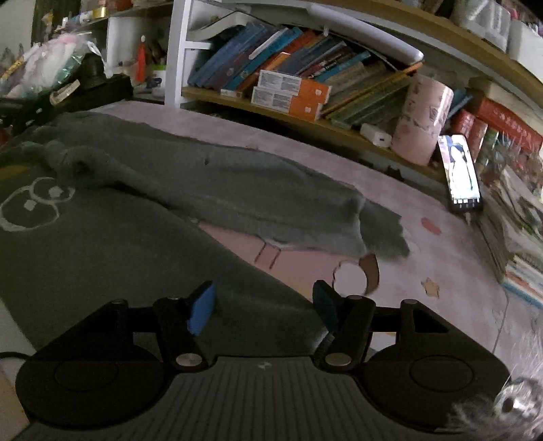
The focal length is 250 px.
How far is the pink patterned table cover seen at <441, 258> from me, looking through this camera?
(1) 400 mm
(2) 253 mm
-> 2
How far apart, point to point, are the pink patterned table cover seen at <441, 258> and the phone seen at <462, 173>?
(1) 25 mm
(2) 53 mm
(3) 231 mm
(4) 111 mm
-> 3
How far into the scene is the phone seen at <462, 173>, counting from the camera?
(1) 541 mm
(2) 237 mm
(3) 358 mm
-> 3
